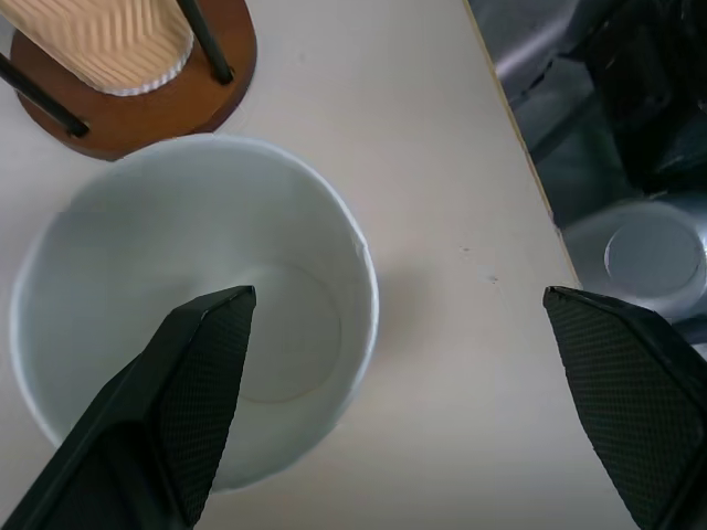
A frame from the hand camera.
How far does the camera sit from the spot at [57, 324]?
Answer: around 0.097 m
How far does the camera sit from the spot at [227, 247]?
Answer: around 0.144 m
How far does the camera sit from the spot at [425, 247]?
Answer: around 0.183 m
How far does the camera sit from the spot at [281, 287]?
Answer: around 0.172 m
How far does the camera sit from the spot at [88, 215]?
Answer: around 0.100 m
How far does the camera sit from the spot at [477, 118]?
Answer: around 0.195 m
